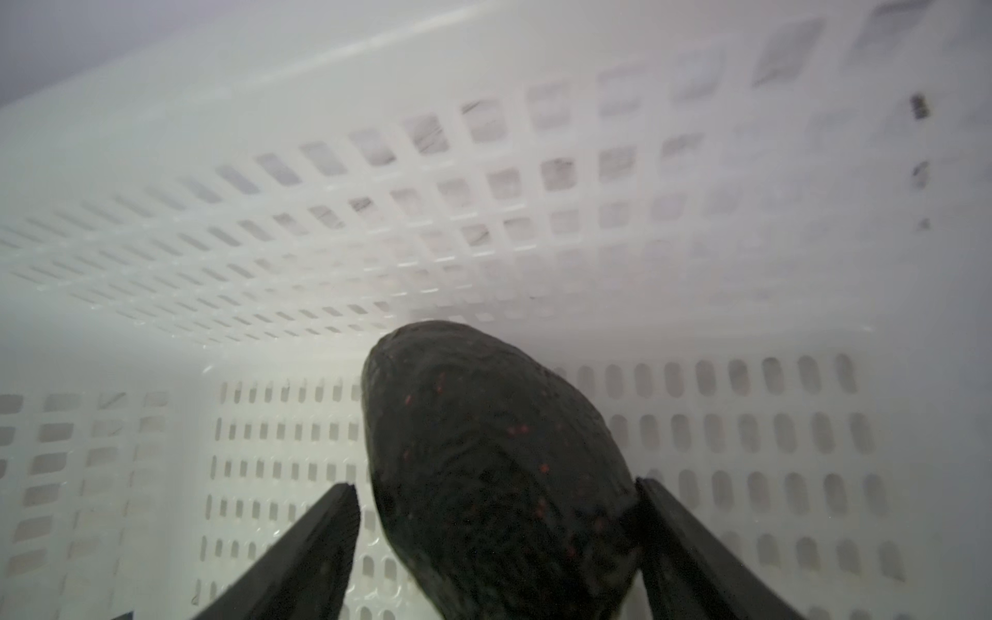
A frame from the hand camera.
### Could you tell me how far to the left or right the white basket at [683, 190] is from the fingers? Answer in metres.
right by 0.041

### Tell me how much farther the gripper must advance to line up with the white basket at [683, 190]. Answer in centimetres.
1.2

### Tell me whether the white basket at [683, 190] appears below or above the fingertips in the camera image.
above

